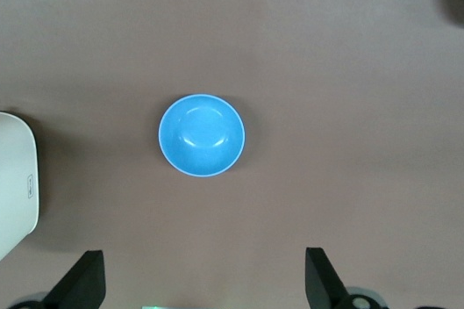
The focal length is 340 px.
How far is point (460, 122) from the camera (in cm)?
58.8
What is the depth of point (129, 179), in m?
0.608
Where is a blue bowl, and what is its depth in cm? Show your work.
Pixel: (201, 127)
Endpoints: (159, 135), (244, 135)
Span in pixels = 244 - 159 = 85 px
True span ≈ 13.5 cm
Distance = focal length · true span / span in pixels = 340 · 13.5 / 85 = 54.0 cm
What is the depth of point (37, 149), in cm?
59.1
